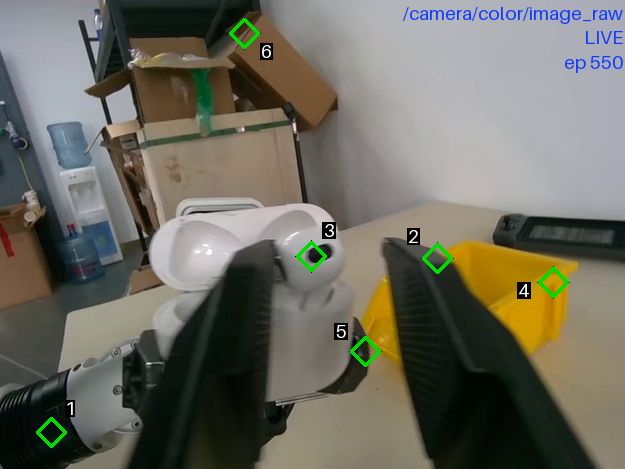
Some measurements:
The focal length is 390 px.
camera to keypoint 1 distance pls Approx. 22.2 cm
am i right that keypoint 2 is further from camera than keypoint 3 No
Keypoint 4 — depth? Approx. 34.8 cm
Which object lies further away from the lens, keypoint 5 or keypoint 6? Keypoint 6
